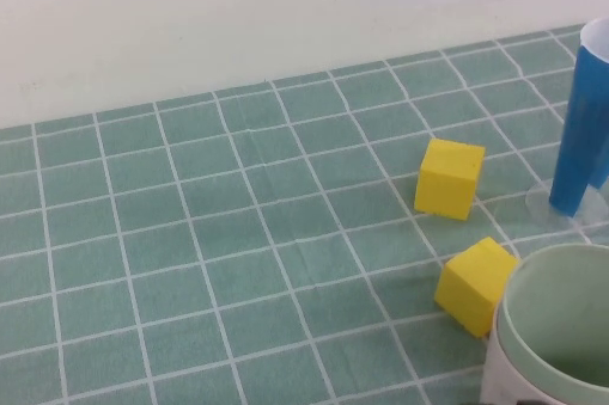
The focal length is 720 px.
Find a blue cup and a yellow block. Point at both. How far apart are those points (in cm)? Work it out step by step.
Blue cup: at (583, 153), depth ≈ 45.2 cm
Yellow block: at (472, 282), depth ≈ 41.4 cm
Difference in the image plane ≈ 11.3 cm
Depth difference = 45.2 − 41.4 = 3.8 cm
Distance = √(difference in the image plane² + depth difference²) = √(11.3² + 3.8²) = 11.9 cm
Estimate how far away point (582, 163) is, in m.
0.457
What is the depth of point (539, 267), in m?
0.339
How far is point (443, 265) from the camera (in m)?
0.473
